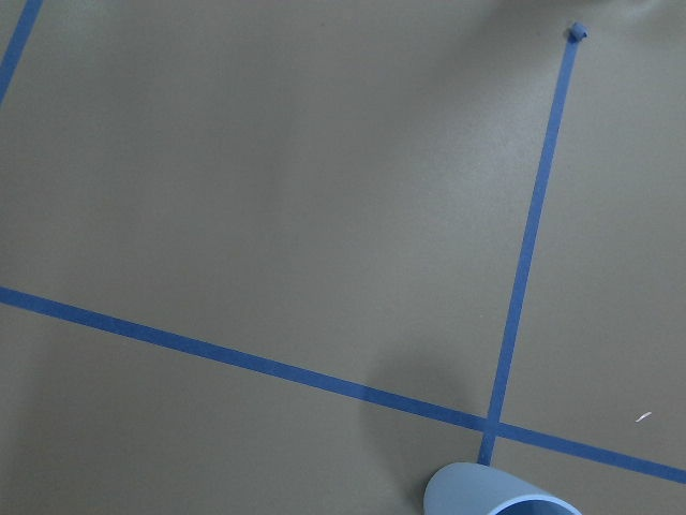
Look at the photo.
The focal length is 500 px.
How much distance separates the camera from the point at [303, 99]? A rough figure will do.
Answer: 37 centimetres
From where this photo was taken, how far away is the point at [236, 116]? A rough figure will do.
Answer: 36 centimetres
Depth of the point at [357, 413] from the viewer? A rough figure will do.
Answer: 35 centimetres
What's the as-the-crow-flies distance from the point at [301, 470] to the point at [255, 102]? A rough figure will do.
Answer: 26 centimetres
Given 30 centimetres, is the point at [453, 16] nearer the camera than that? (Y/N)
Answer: N
